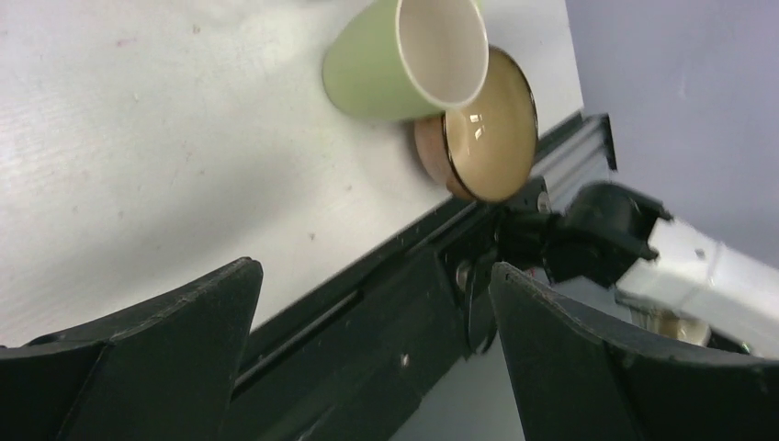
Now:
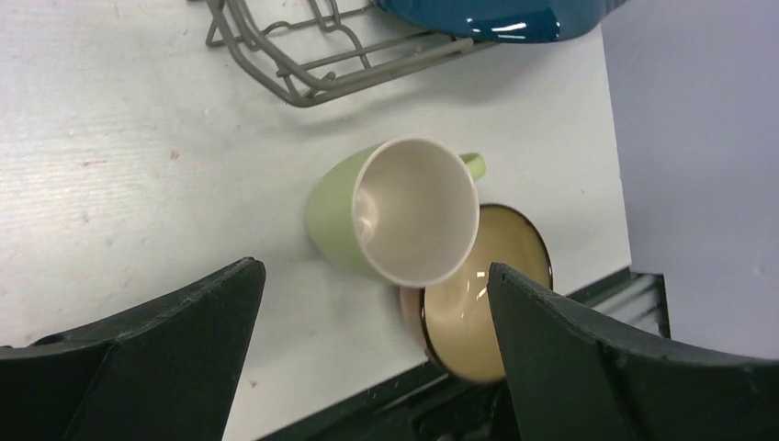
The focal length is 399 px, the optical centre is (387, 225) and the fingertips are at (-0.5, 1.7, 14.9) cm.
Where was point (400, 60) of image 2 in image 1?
out of view
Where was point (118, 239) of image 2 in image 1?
[169, 116]
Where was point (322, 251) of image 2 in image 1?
[346, 111]
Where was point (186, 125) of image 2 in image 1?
out of view
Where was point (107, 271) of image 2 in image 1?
[169, 149]
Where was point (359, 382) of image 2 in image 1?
[388, 230]
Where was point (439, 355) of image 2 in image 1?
[461, 181]
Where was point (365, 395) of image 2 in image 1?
[395, 241]
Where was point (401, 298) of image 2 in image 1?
[418, 143]
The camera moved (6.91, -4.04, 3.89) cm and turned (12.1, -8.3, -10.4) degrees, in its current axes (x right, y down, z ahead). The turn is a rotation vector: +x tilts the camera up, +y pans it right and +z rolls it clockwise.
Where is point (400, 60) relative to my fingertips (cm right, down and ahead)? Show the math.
Same point in image 1: out of view, so can't triangulate
Depth: about 23.2 cm
Right of the camera = (x - centre x) * depth / focal length = (400 - 387) * 23.2 / 399 = 0.8 cm
Down from the camera = (y - centre y) * depth / focal length = (60 - 225) * 23.2 / 399 = -9.6 cm
Offset = (right, down, depth) - fingertips = (0.8, -9.6, 23.2) - (-0.5, 1.7, 14.9) = (1.3, -11.3, 8.3) cm
Would closing now pinch that exact spot? no
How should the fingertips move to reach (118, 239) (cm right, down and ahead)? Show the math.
Same point in image 1: (169, 116)
Lens distortion: small
With the camera's turn undone = (169, 116) rotated by (-12.1, 8.3, 10.4) degrees = (259, 178)
Disparity in x = 259 - 118 = 141 px
Pixels from centre = 259 - 387 = -128 px
Depth = (focal length * move right - pixels from centre * move ahead) / disparity = (399 * 6.91 - (-128) * 3.89) / 141 = (2757.09 - (-497.92)) / 141 = 3255.01 / 141 = 23.1 cm
Right of the camera: about -15.8 cm
Down from the camera: about 0.8 cm
Offset = (right, down, depth) - fingertips = (-15.8, 0.8, 23.1) - (-0.5, 1.7, 14.9) = (-15.3, -0.9, 8.2) cm
Would closing now pinch that exact spot? no
